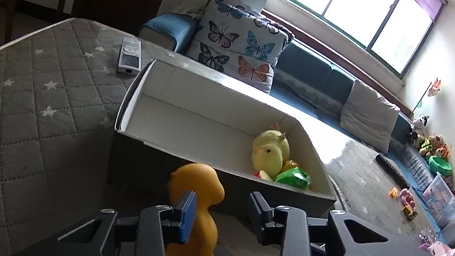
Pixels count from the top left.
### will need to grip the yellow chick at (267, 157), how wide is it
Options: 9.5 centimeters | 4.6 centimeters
4.6 centimeters

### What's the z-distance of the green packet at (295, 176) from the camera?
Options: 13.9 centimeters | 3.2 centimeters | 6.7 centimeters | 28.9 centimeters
28.9 centimeters

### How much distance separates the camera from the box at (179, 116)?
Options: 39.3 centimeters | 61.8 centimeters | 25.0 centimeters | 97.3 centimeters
39.3 centimeters

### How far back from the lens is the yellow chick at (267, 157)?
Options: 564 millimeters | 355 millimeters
355 millimeters

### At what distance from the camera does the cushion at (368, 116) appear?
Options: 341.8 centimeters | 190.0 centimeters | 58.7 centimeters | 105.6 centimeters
190.0 centimeters

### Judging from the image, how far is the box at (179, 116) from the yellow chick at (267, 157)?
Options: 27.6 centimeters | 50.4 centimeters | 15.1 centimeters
15.1 centimeters

